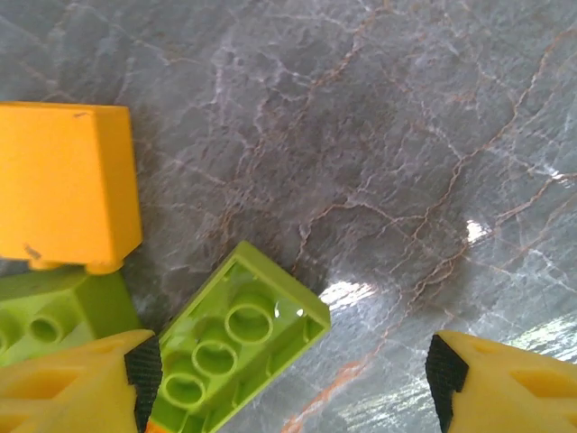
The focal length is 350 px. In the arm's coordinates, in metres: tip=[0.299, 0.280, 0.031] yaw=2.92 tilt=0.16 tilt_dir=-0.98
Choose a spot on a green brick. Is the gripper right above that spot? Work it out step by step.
Green brick: pixel (253, 319)
Going straight down, the gripper lands at: (295, 337)
Error right in the picture ≈ -0.013 m
Error up in the picture ≈ 0.002 m
Picture right, in the arm's axes = (cos(yaw), sin(yaw)) = (cos(2.92), sin(2.92)) = (-0.976, 0.220)
Picture up, in the arm's axes = (-sin(yaw), cos(yaw)) = (-0.220, -0.976)
Move = error right × picture right + error up × picture up = -0.013 × (-0.976, 0.220) + 0.002 × (-0.220, -0.976) = (0.012, -0.005) m
Target = tip + move = (0.299, 0.280) + (0.012, -0.005) = (0.311, 0.275) m
Distance to move = √(0.012² + (-0.005)²) = 0.013 m
Lined up (within 0.02 m)? 0.013 < 0.02, so yes
